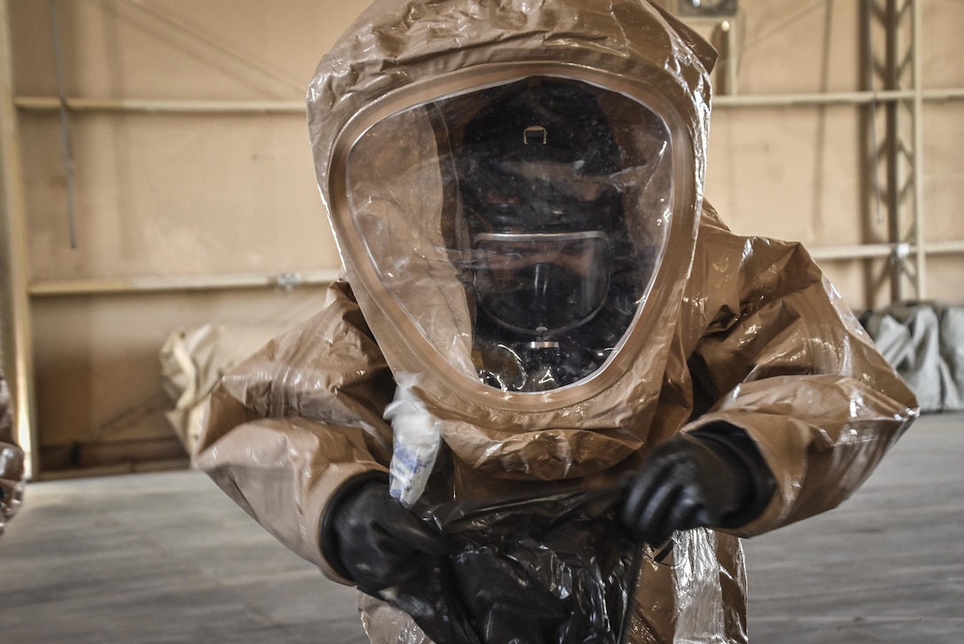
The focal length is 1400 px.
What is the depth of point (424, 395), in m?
1.644
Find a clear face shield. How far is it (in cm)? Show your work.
Position in the image: (516, 224)
Opposite edges: (349, 198), (661, 247)
Apparent span = sqrt((661 - 349)^2 + (247 - 198)^2) = 316 px
Physical span ≈ 39.1 cm
Distance = focal length * physical span / apparent span = 1400 * 39.1 / 316 = 173.2 cm
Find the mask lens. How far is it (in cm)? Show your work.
Position in the image: (540, 279)
Opposite edges: (474, 281), (609, 277)
Apparent span = sqrt((609 - 474)^2 + (281 - 277)^2) = 135 px
Physical span ≈ 16.5 cm
Distance = focal length * physical span / apparent span = 1400 * 16.5 / 135 = 171.1 cm
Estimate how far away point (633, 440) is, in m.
1.656
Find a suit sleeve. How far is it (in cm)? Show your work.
Position in the image: (791, 373)
Opposite edges: (713, 226), (850, 492)
Apparent span = sqrt((850 - 713)^2 + (492 - 226)^2) = 299 px
Physical span ≈ 36.2 cm
Distance = focal length * physical span / apparent span = 1400 * 36.2 / 299 = 169.5 cm
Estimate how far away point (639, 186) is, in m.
1.733
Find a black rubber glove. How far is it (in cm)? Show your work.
Position in the image: (696, 486)
Opposite edges: (621, 513), (764, 462)
Apparent span = sqrt((764 - 621)^2 + (513 - 462)^2) = 152 px
Physical span ≈ 16.3 cm
Distance = focal length * physical span / apparent span = 1400 * 16.3 / 152 = 150.1 cm
